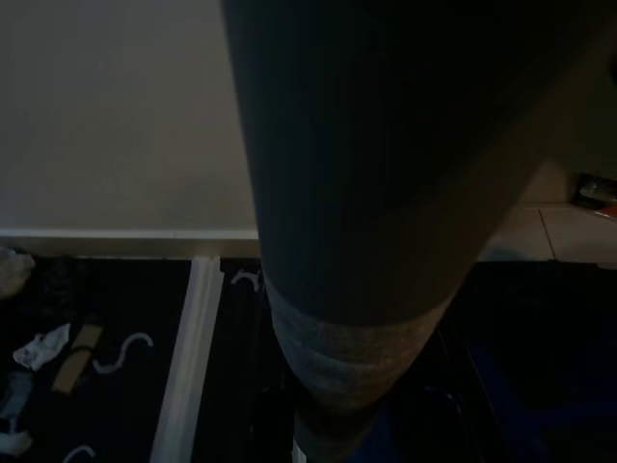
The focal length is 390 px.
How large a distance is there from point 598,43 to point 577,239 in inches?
37.99

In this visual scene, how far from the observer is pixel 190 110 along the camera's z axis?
0.510m

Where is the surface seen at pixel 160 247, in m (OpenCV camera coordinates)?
(-0.318, 0.034, 0.813)

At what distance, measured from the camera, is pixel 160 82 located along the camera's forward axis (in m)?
0.474

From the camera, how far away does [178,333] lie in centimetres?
76.3

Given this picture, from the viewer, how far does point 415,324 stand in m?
0.059

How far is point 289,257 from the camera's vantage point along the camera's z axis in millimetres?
55

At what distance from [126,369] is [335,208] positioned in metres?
0.817

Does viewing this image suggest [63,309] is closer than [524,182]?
No

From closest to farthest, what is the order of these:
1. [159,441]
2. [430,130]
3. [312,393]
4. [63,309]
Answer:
1. [430,130]
2. [312,393]
3. [159,441]
4. [63,309]

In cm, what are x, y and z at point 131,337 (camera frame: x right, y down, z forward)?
(-35.8, 21.0, 76.4)

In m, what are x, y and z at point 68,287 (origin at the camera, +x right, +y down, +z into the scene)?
(-0.504, 0.118, 0.797)

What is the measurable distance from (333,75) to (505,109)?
18mm

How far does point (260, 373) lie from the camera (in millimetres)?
62

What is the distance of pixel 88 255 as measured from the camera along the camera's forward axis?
0.850 m

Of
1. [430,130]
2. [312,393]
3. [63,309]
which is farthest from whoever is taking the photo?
[63,309]

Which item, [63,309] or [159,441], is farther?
[63,309]

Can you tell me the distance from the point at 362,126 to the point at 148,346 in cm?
81.6

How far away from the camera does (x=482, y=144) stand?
41 mm

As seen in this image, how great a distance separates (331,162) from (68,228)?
0.894 m

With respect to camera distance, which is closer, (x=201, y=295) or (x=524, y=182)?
(x=524, y=182)

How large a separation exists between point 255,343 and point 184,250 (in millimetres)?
796

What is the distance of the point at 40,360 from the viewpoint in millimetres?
748
